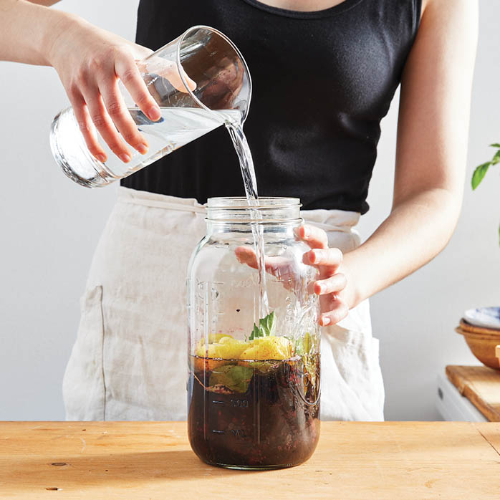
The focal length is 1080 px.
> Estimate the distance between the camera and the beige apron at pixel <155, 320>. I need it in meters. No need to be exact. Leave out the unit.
1.23
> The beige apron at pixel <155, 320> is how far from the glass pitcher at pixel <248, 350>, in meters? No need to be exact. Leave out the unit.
0.36
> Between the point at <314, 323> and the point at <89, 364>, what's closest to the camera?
point at <314, 323>
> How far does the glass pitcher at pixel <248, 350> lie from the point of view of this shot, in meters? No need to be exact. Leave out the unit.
0.88
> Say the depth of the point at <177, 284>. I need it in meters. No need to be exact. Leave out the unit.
1.24
